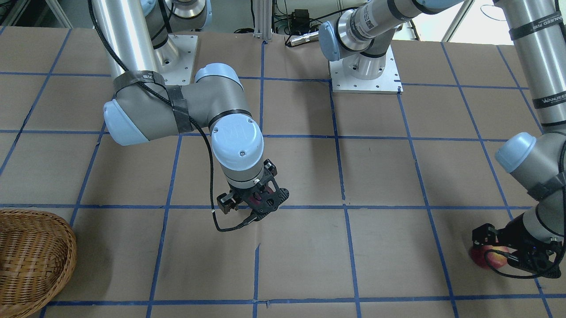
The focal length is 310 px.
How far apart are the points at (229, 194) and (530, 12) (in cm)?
67.8
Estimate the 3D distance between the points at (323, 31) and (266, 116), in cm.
31.1
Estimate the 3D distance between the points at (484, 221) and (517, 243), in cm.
23.5
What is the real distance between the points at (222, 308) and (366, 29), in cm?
77.3
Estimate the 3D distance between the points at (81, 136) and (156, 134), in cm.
60.6
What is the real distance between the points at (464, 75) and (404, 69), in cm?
22.3
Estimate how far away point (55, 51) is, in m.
1.111
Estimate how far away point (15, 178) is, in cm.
86.5
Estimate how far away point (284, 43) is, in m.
1.177
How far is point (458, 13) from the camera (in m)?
1.784
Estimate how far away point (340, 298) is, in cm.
74.6
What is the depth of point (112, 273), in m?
0.749
